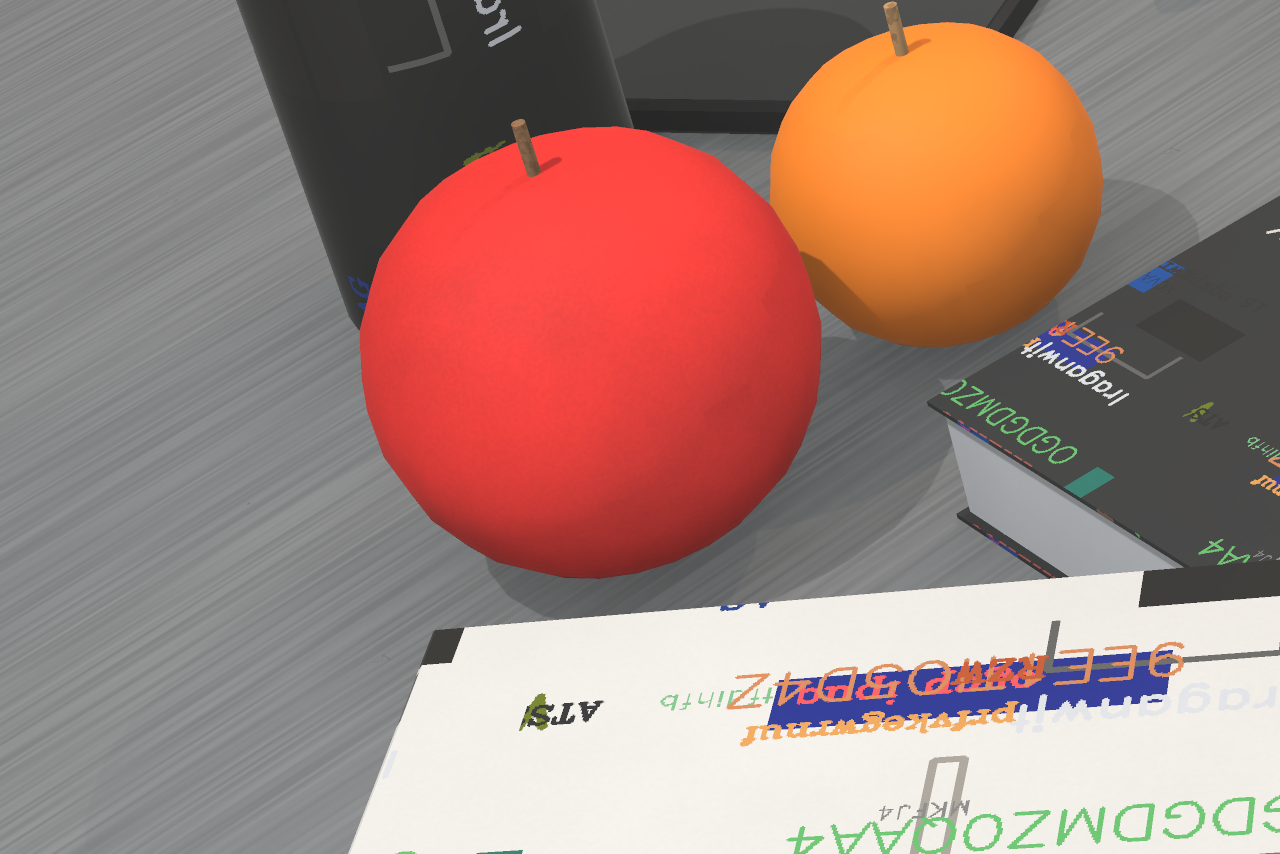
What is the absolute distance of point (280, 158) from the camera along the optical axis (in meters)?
0.86

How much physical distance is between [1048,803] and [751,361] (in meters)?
0.17

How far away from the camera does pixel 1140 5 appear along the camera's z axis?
2.683ft

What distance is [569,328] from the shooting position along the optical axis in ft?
2.12

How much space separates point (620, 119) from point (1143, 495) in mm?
173

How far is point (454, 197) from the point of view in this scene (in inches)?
26.39

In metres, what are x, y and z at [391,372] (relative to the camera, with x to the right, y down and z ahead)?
(-0.043, -0.009, 0.664)

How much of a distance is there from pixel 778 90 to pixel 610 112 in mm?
65

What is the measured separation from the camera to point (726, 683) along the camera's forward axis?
0.54 meters

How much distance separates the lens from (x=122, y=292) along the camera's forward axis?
83.0cm

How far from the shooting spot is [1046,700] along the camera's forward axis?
517 mm

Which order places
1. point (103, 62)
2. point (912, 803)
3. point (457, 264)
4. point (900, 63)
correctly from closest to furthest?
1. point (912, 803)
2. point (457, 264)
3. point (900, 63)
4. point (103, 62)

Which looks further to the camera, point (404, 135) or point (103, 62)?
point (103, 62)

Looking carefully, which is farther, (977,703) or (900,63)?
(900,63)

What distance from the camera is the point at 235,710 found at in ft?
2.27

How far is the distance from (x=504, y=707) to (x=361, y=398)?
0.750 ft

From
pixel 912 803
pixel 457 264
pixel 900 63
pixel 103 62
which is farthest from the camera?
pixel 103 62

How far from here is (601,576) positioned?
0.68m

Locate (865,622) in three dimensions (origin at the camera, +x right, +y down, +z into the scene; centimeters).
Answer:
(3.2, 2.7, 54.1)

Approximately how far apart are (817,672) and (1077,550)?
12.6cm

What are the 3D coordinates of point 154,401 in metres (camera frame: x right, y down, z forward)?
(-0.099, -0.005, 0.788)

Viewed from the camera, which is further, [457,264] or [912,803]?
[457,264]

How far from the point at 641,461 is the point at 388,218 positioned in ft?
0.38
